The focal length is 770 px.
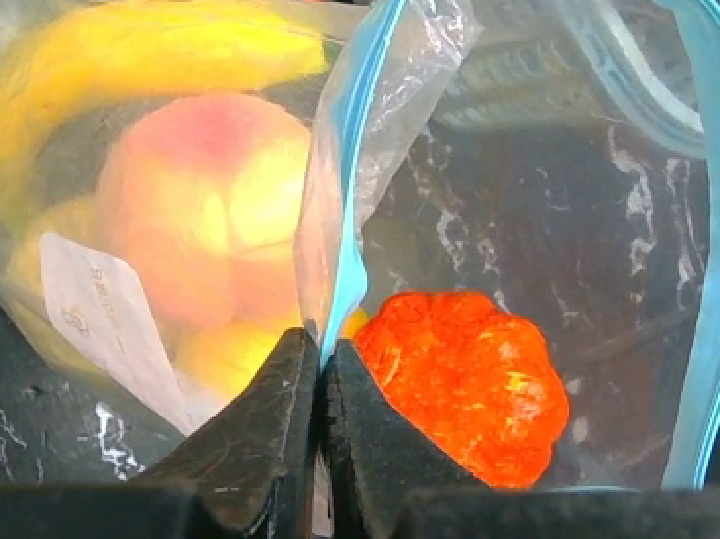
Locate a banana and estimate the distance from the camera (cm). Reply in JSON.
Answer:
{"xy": [118, 69], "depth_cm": 23.6}

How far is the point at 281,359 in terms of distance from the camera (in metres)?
0.13

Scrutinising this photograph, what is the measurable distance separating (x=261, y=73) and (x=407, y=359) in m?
0.10

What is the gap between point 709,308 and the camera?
0.727 feet

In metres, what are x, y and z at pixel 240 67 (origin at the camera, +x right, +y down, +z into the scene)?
(-0.038, -0.064, 0.242)

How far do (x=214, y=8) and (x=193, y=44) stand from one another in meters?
0.01

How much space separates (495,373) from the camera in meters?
0.24

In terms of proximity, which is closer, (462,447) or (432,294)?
(462,447)

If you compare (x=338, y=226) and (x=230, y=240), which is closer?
(x=338, y=226)

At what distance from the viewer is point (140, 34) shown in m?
0.24

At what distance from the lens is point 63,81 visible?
0.775ft

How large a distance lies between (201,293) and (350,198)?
0.11 m

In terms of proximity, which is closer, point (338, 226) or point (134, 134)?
point (338, 226)

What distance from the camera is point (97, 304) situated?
0.22 m

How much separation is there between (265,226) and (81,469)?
190 millimetres

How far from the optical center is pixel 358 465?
0.09 meters

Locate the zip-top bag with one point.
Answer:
(579, 187)

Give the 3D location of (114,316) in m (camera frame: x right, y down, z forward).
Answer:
(-0.069, 0.013, 0.214)

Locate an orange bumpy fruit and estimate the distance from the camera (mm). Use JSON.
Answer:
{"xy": [465, 385], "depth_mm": 243}

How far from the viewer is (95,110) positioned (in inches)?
9.30
